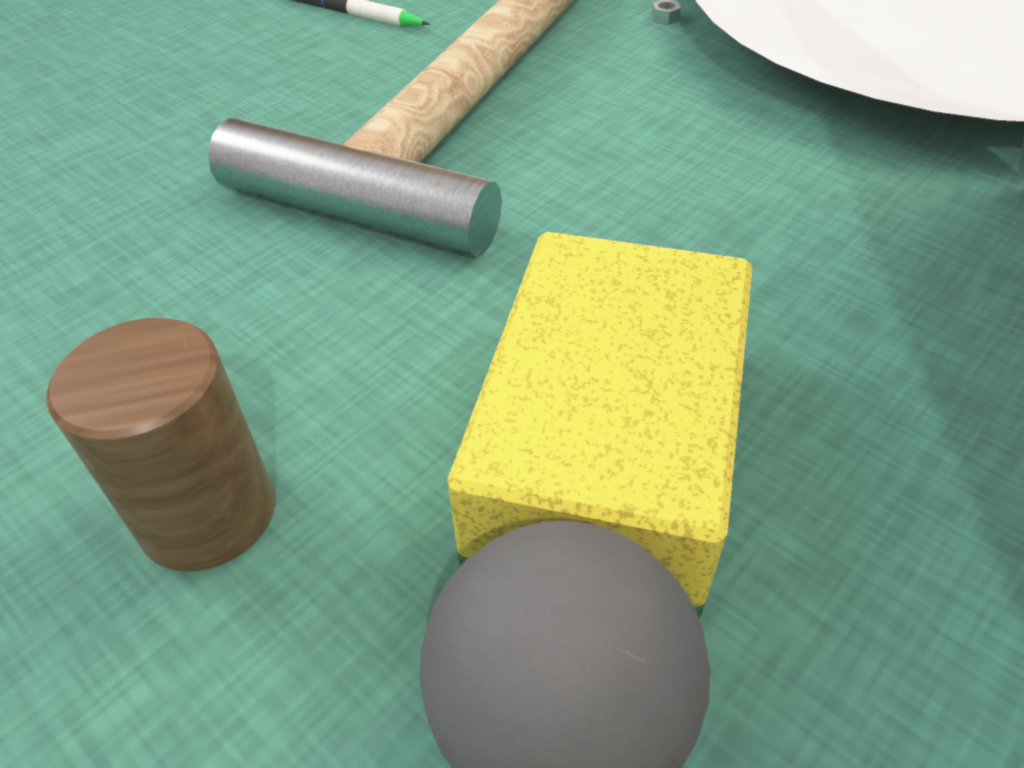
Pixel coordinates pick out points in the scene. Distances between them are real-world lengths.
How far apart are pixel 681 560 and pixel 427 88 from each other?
226 mm

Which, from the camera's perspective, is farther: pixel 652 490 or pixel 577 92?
pixel 577 92

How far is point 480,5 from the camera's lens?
437 mm

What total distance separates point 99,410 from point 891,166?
298 mm

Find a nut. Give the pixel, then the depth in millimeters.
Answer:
(666, 12), 411 millimeters

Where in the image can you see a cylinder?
(165, 441)

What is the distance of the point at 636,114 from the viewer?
358 millimetres

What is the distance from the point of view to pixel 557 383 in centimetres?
20.1

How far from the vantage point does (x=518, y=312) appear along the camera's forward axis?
0.717ft

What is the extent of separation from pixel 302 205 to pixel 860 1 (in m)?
0.308

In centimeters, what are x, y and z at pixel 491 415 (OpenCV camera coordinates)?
(-0.5, 0.7, 19.5)

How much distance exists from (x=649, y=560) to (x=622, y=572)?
0.41 inches

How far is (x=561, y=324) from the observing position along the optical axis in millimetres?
215

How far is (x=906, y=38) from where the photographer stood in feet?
1.283

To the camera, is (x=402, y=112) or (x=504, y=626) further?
(x=402, y=112)

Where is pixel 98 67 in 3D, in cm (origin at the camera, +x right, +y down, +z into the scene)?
(-20.1, -15.4, 40.0)

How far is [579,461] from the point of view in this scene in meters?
0.185

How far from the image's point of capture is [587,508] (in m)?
0.177

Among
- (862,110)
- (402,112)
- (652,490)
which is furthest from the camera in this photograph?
(862,110)
